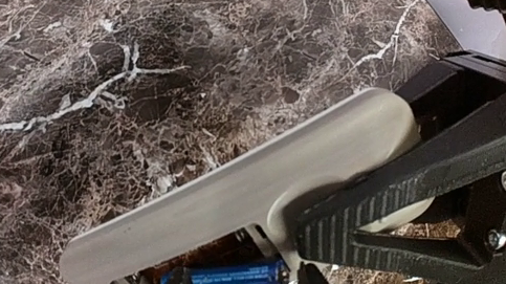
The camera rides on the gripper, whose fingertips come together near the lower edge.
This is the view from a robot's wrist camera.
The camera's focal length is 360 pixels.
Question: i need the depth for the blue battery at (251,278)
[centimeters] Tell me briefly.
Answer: Estimated at 9.6 cm.

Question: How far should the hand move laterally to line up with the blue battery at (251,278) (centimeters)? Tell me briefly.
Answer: Best guess: 0.2 cm to the right.

